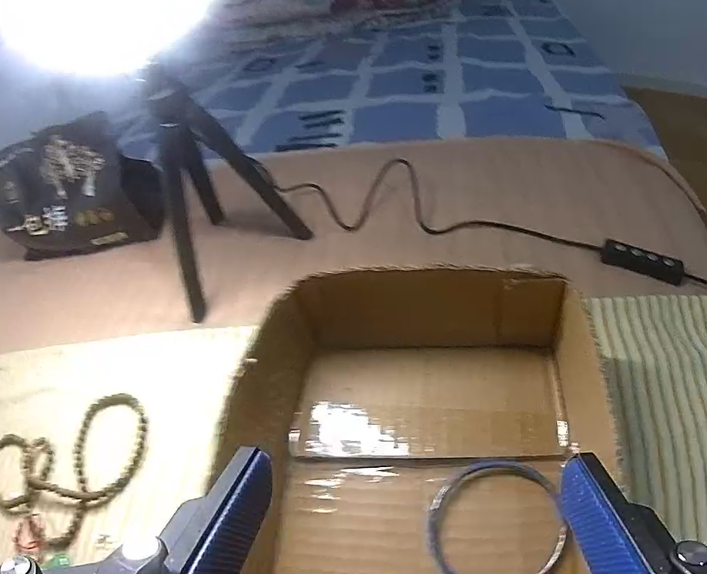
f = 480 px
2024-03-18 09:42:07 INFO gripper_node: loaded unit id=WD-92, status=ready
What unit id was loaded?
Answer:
WD-92
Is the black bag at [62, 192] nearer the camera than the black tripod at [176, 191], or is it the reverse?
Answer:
The black tripod
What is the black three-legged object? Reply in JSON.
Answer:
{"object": "tripod"}
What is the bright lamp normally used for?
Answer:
Lighting up an area
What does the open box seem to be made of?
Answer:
Corrugated cardboard
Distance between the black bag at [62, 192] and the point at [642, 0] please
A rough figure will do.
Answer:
Roughly 162 cm
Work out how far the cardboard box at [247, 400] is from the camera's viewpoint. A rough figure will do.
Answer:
Roughly 24 cm
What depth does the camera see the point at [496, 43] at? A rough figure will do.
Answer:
Roughly 81 cm
